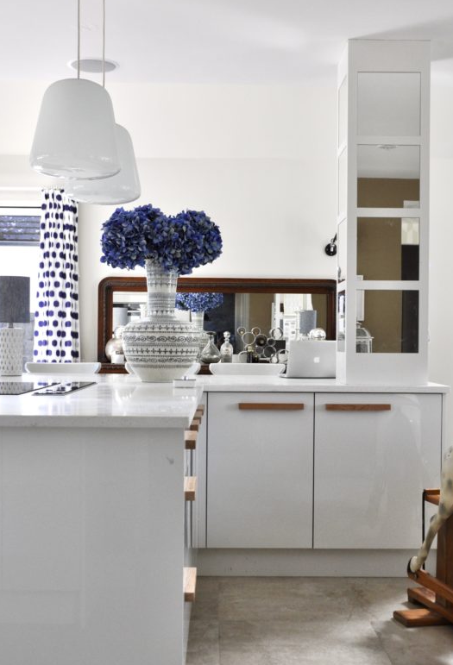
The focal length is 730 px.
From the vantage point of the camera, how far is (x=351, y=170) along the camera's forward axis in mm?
3608

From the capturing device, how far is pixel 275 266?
19.4 ft

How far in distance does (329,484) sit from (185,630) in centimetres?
116

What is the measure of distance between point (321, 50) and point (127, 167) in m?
1.30

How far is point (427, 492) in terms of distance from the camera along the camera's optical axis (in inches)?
120

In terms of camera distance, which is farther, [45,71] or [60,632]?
[45,71]

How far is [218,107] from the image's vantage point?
5499mm

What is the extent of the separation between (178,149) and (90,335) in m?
1.65

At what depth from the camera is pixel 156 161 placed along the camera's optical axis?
5866mm

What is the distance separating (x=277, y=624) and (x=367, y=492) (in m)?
0.80

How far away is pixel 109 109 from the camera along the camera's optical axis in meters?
2.49

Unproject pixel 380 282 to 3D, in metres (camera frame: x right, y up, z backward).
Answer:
(0.76, 0.25, -3.60)

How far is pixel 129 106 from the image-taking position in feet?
18.1

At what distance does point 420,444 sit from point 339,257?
40.9 inches

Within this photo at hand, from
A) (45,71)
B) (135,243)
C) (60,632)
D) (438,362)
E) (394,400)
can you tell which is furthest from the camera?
(438,362)

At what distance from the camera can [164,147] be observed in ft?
18.9

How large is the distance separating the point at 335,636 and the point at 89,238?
4.00m

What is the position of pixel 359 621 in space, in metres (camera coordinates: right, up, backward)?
(0.52, -1.13, -2.84)

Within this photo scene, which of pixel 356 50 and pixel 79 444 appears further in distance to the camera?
pixel 356 50

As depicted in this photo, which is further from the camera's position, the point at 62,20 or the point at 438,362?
the point at 438,362

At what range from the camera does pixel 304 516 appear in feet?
11.0

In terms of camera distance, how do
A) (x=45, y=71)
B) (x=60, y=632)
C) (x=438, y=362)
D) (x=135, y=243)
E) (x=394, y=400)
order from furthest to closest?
(x=438, y=362)
(x=45, y=71)
(x=394, y=400)
(x=135, y=243)
(x=60, y=632)

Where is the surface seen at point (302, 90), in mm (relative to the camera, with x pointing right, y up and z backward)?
(561, 1791, -5378)
